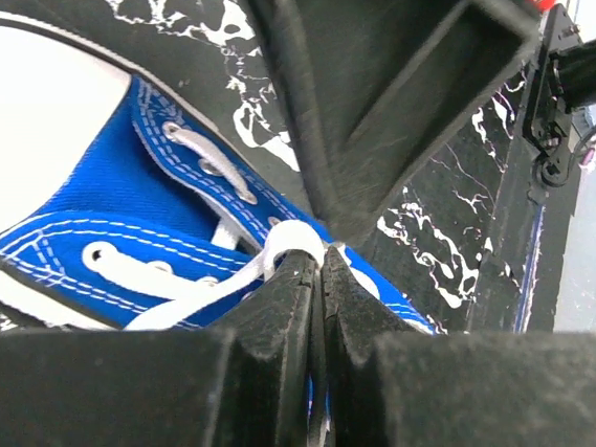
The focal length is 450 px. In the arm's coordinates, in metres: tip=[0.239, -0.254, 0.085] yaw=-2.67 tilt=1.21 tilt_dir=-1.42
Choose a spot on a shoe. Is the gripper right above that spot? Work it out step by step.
Shoe: pixel (74, 187)
Going straight down, the gripper lands at: (215, 265)
Error right in the image ≈ -0.068 m
Error up in the image ≈ 0.016 m
Image right, in the arm's axes = (cos(yaw), sin(yaw)) = (cos(-2.67), sin(-2.67)) = (-0.891, -0.454)
Image up, in the arm's axes = (-sin(yaw), cos(yaw)) = (0.454, -0.891)
Move = error right * image right + error up * image up = -0.068 * (-0.891, -0.454) + 0.016 * (0.454, -0.891) = (0.068, 0.017) m
New position = tip + move = (0.239, -0.254) + (0.068, 0.017) = (0.307, -0.237) m
Length of the move = sqrt(0.068^2 + 0.017^2) = 0.070 m
Lined up (within 0.02 m)? 0.070 >= 0.02, so no
